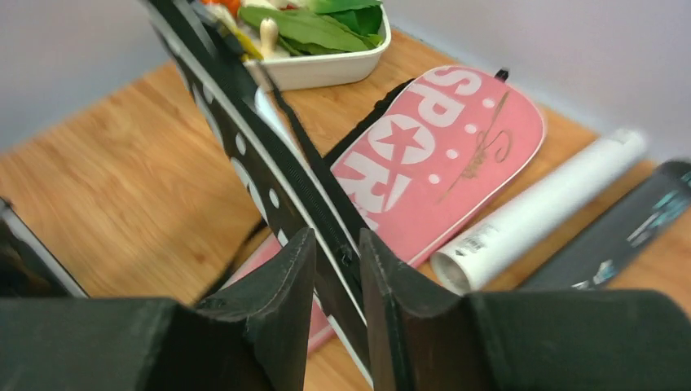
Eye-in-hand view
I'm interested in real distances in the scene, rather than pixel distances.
| Euclidean distance point (451,112) to point (628,98) | 11.3 in |
| sensor-to-point (422,138) distance | 21.4 in |
| nearer the camera, point (451,112) or point (191,61) | point (191,61) |
| point (422,138) to point (210,271) dist | 14.2 in |
| estimated 3D distance, point (37,93) to point (191,61) | 19.5 in |
| depth at point (178,186) | 19.7 in |
| point (210,271) vs point (37,93) closest | point (210,271) |
| camera depth of point (628,98) | 22.3 in |
